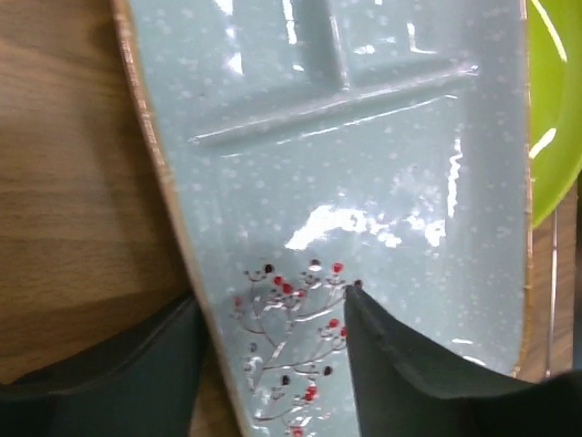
Input: Guess how far the surface at (49, 389) is from the lens. Reply in plain English.
Output: Looking through the camera, the surface at (49, 389) is about 2.5 inches away.
Input: Depth to the surface at (423, 360), please. Reply in plain English.
Output: The estimated depth of the surface at (423, 360) from the camera is 3.2 inches.
Input: The surface at (372, 93) and the surface at (99, 285): which is further from the camera? Reply in plain English.
Output: Of the pair the surface at (372, 93) and the surface at (99, 285), the one farther out is the surface at (372, 93).
Input: Say whether the surface at (314, 341) is located less than 3 inches from the camera that shot this. Return a boolean.
Output: False
Input: How far does the surface at (397, 168) lie from the point of view of this shot? Reply in plain English.
Output: The surface at (397, 168) is at a depth of 6.5 inches.
Input: Does the surface at (459, 328) lie beyond 5 inches of the camera? Return a boolean.
Output: True
